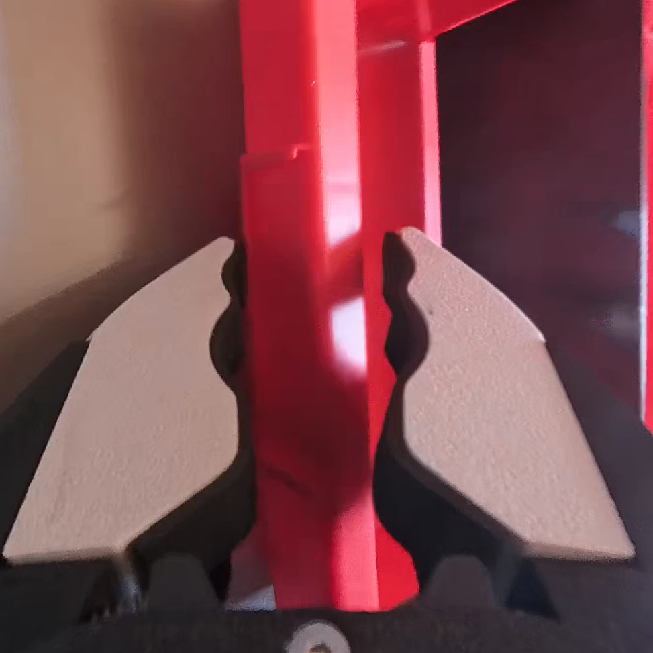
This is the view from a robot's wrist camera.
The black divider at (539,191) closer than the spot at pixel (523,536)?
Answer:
no
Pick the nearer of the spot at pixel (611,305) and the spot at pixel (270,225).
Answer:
the spot at pixel (270,225)
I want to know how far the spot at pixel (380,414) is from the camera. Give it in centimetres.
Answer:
20.0cm
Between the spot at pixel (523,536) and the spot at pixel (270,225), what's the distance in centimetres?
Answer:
8.2cm
